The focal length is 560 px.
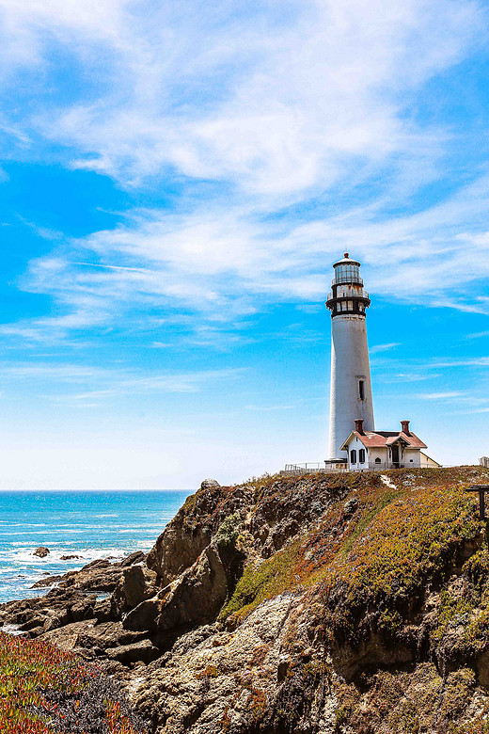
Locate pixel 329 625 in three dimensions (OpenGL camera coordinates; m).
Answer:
(2.74, -8.31, -18.19)

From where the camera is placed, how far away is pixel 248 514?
107 ft

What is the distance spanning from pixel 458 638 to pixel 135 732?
1158cm

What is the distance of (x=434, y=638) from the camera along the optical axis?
49.9 ft

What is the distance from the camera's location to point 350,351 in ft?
137

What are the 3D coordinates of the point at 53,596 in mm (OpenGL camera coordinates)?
(-14692, -17579, -43375)

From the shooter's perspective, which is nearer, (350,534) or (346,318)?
(350,534)

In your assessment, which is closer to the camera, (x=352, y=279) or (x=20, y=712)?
(x=20, y=712)

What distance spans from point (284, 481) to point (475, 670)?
1939 centimetres

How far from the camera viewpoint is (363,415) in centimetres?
4097

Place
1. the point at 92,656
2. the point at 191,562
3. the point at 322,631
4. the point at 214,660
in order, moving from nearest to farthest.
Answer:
1. the point at 322,631
2. the point at 214,660
3. the point at 92,656
4. the point at 191,562

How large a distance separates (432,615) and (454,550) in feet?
6.50

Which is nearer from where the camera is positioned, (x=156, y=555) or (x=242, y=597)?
(x=242, y=597)

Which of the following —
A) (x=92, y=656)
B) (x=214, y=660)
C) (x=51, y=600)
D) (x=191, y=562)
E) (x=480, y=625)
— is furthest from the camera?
(x=51, y=600)

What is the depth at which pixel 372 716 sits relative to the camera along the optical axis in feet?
51.1

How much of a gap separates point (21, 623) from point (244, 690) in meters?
22.1

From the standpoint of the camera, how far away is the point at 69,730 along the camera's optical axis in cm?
1655

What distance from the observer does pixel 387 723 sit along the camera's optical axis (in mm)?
15062

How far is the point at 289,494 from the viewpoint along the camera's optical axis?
102 feet

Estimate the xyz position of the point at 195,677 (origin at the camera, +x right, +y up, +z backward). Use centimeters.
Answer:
(-196, -1227, -2238)

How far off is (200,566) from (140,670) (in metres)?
5.56

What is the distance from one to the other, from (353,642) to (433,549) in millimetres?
3730

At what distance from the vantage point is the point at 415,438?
36469mm
